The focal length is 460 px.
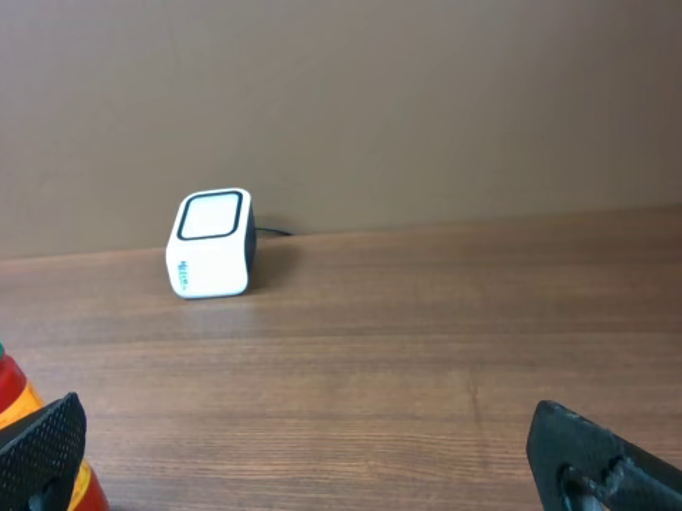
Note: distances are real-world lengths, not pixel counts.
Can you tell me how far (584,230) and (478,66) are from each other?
0.232 meters

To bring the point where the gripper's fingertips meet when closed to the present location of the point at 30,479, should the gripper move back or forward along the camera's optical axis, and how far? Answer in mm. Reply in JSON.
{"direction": "back", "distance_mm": 21}

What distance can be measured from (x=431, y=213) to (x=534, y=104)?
0.176m

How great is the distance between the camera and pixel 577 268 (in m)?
0.491

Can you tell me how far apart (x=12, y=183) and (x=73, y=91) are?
178 mm

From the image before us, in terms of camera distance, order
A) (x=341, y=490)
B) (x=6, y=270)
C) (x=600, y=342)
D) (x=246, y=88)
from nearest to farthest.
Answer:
(x=341, y=490) → (x=600, y=342) → (x=246, y=88) → (x=6, y=270)

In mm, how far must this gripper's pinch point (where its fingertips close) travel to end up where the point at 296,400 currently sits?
274

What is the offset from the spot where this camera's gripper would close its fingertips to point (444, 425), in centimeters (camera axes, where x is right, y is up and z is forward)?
(7.8, -8.3, 22.9)

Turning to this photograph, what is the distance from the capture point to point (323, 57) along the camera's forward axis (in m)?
0.537

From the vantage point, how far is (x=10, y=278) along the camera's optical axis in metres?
0.610

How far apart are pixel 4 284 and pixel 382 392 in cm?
55.4

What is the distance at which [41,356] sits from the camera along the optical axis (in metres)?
0.436

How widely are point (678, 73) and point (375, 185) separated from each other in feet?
1.165

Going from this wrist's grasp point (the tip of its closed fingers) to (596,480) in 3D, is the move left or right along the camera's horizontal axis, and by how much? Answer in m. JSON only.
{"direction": "right", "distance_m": 0.048}

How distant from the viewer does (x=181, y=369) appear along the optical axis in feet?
1.317

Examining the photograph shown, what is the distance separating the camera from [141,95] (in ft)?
1.841

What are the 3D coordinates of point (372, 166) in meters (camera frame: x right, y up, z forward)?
(0.040, 0.114, 0.596)

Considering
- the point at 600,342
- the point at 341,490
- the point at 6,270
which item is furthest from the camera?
the point at 6,270

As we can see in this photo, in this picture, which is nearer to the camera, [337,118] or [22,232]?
[337,118]

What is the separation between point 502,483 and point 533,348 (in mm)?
137

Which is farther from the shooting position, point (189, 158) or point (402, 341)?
point (189, 158)

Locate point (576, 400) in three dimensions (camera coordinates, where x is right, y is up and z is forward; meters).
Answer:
(0.164, -0.102, 0.334)

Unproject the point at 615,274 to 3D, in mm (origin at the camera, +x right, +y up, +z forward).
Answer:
(272, -19, 476)

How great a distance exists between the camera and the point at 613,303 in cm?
43.3

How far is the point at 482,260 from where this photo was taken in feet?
1.722

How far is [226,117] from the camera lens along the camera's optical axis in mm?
571
